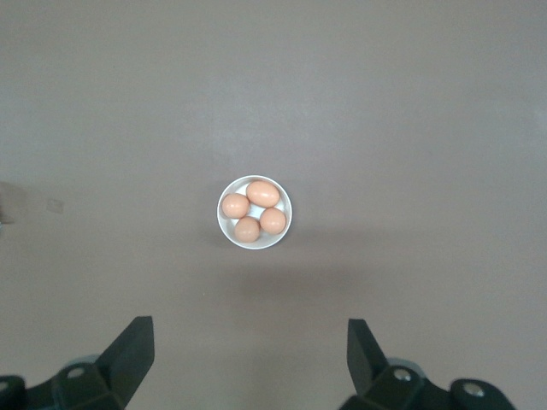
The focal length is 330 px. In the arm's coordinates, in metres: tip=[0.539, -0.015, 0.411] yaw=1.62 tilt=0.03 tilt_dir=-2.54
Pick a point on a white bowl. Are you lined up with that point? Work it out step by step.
White bowl: pixel (238, 187)
Going straight down, the gripper lands at: (270, 223)
Offset right in the image ≈ -0.054 m
Offset up in the image ≈ 0.057 m
Image right, in the arm's axes = (cos(yaw), sin(yaw)) = (cos(1.62), sin(1.62)) = (-0.049, 0.999)
Image up, in the arm's axes = (-sin(yaw), cos(yaw)) = (-0.999, -0.049)
Move = offset right * image right + offset up * image up = -0.054 * (-0.049, 0.999) + 0.057 * (-0.999, -0.049) = (-0.054, -0.057) m
Target = tip + move = (0.539, -0.015) + (-0.054, -0.057) = (0.485, -0.072) m
Distance to move = sqrt((-0.054)^2 + (-0.057)^2) = 0.079 m
Lined up (within 0.02 m)? 0.079 >= 0.02, so no
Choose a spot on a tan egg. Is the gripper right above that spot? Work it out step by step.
Tan egg: pixel (272, 218)
Going straight down, the gripper lands at: (270, 223)
Offset right in the image ≈ 0.002 m
Offset up in the image ≈ 0.008 m
Image right, in the arm's axes = (cos(yaw), sin(yaw)) = (cos(1.62), sin(1.62)) = (-0.049, 0.999)
Image up, in the arm's axes = (-sin(yaw), cos(yaw)) = (-0.999, -0.049)
Move = offset right * image right + offset up * image up = 0.002 * (-0.049, 0.999) + 0.008 * (-0.999, -0.049) = (-0.008, 0.002) m
Target = tip + move = (0.539, -0.015) + (-0.008, 0.002) = (0.531, -0.013) m
Distance to move = sqrt((-0.008)^2 + 0.002^2) = 0.008 m
Lined up (within 0.02 m)? 0.008 < 0.02, so yes
